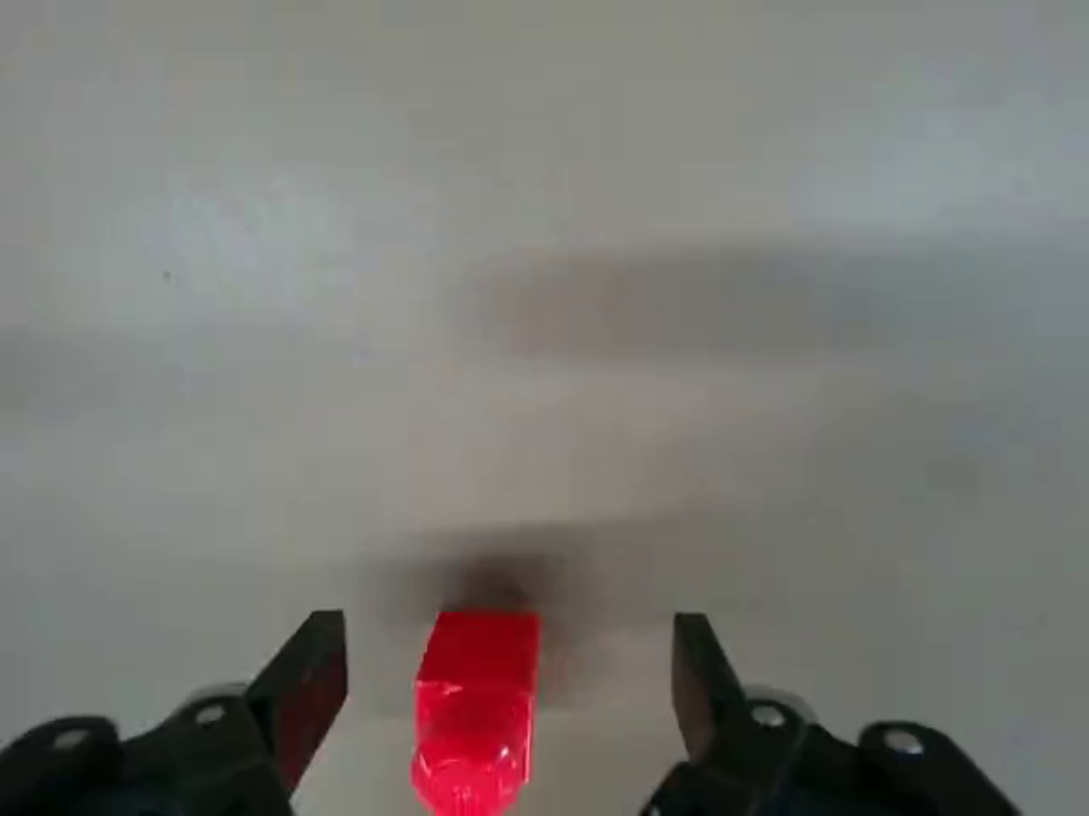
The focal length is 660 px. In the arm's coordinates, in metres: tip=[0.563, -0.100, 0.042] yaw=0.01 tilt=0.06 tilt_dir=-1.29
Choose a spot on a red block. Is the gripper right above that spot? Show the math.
Red block: at (480, 704)
Going straight down, the gripper lands at: (518, 569)
Gap right in the picture ≈ -0.008 m
Gap up in the picture ≈ -0.020 m
Picture right, in the arm's axes = (cos(yaw), sin(yaw)) = (cos(0.01), sin(0.01)) = (1.000, 0.010)
Picture up, in the arm's axes = (-sin(yaw), cos(yaw)) = (-0.010, 1.000)
Move = gap right × picture right + gap up × picture up = -0.008 × (1.000, 0.010) + (-0.020) × (-0.010, 1.000) = (-0.008, -0.020) m
Target = tip + move = (0.563, -0.100) + (-0.008, -0.020) = (0.555, -0.120) m
Distance to move = √((-0.008)² + (-0.020)²) = 0.022 m
Lined up (within 0.02 m)? 0.022 ≥ 0.02, so no
